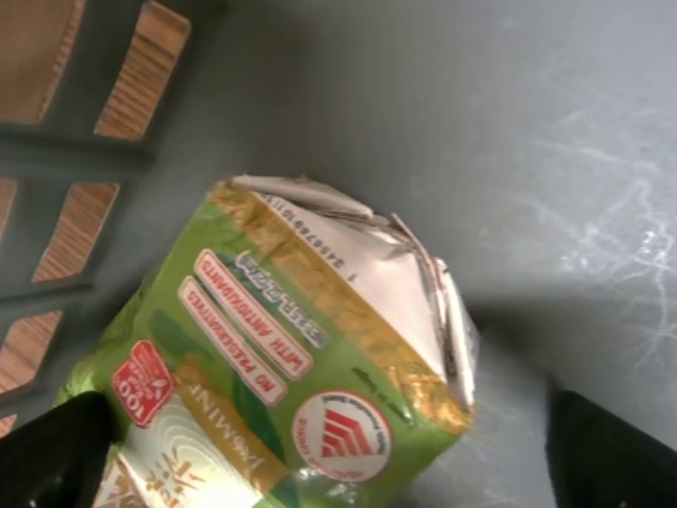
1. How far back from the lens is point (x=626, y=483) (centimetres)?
6.7 cm.
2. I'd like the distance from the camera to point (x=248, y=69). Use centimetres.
10.0 cm.
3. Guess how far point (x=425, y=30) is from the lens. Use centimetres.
9.3 cm.
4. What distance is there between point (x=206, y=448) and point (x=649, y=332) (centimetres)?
8.6 cm.
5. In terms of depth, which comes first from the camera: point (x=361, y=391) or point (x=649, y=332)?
Point (x=361, y=391).
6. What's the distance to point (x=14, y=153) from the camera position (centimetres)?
7.4 cm.
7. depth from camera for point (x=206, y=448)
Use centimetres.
7.6 cm.
